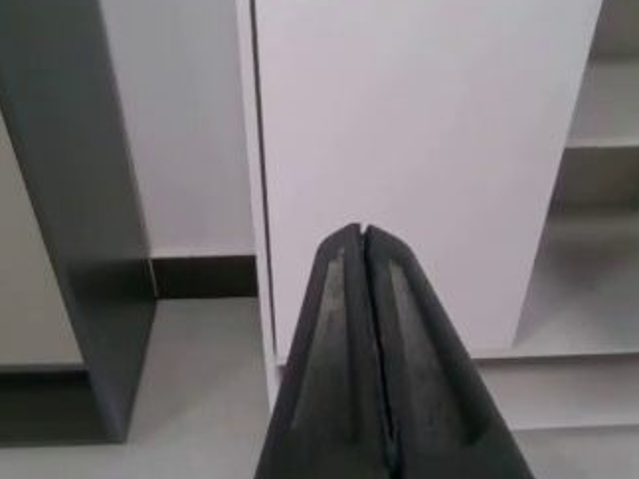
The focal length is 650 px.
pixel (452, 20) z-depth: 52.9 cm
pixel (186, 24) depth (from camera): 80.5 cm
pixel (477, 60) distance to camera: 54.8 cm
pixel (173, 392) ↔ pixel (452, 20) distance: 60.8 cm
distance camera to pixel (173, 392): 88.1 cm
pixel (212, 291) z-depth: 103.7 cm
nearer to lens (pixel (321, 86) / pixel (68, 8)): pixel (321, 86)
